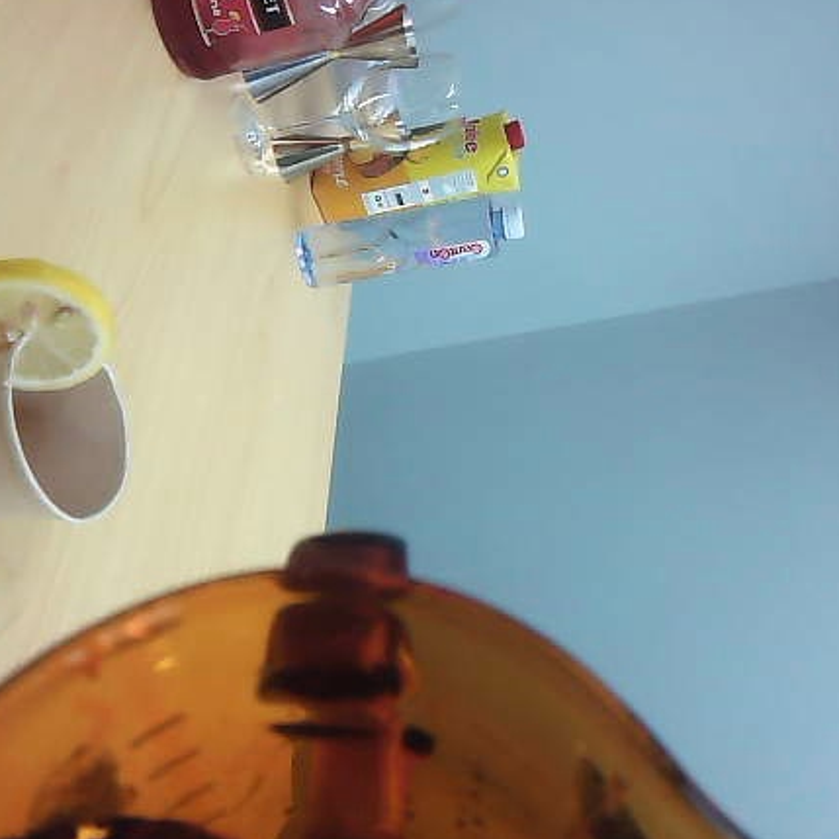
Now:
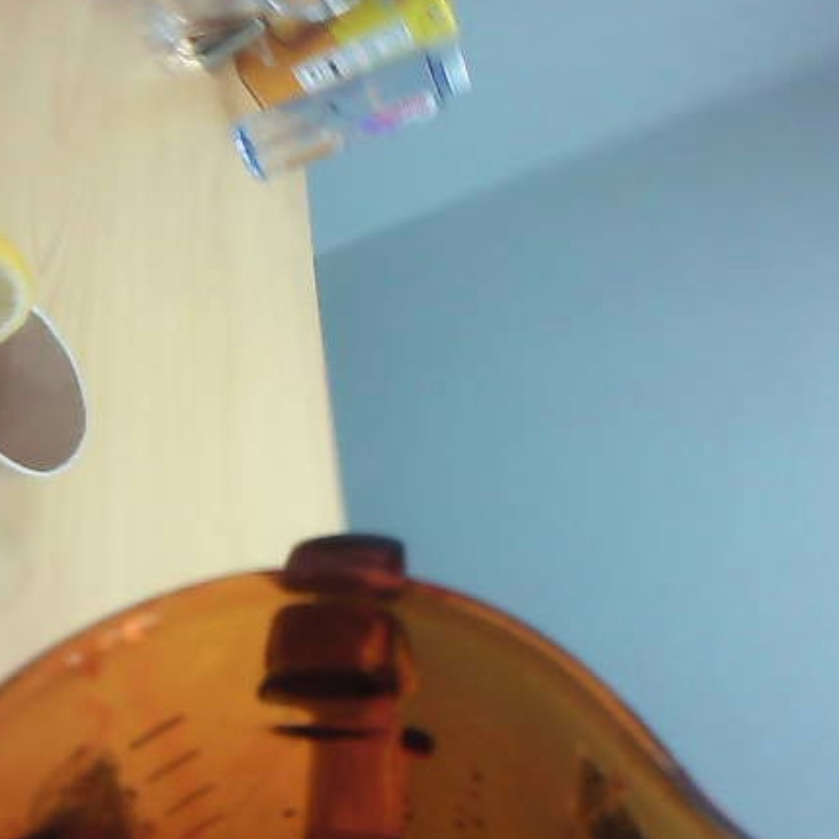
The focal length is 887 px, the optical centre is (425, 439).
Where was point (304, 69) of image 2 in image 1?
[371, 195]
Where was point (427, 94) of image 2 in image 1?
[483, 238]
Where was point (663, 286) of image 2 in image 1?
[662, 461]
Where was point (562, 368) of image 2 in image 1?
[551, 520]
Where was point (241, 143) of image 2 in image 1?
[301, 251]
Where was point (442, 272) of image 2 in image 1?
[452, 405]
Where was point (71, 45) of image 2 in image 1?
[171, 132]
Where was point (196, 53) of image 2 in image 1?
[277, 162]
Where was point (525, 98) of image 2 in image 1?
[560, 262]
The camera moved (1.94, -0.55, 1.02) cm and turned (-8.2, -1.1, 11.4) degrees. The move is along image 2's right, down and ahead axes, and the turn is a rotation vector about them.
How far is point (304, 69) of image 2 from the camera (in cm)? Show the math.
Match in image 1: (371, 195)
Lens distortion: small
Without the rotation = (371, 195) rotated by (8.2, 1.1, -11.4) degrees = (323, 68)
Disparity in x = 323 - 304 = 19 px
Pixels from centre = 323 - 425 = -102 px
Depth = (focal length * move right - pixels from centre * move ahead) / disparity = (887 * 1.94 - (-102) * 1.02) / 19 = (1720.78 - (-104.04)) / 19 = 1824.82 / 19 = 96.0 cm
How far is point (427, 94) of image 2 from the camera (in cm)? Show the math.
Match in image 1: (483, 238)
Lens distortion: small
Without the rotation = (483, 238) rotated by (8.2, 1.1, -11.4) degrees = (447, 90)
Disparity in x = 447 - 427 = 20 px
Pixels from centre = 447 - 425 = 22 px
Depth = (focal length * move right - pixels from centre * move ahead) / disparity = (887 * 1.94 - 22 * 1.02) / 20 = (1720.78 - 22.44) / 20 = 1698.34 / 20 = 84.9 cm
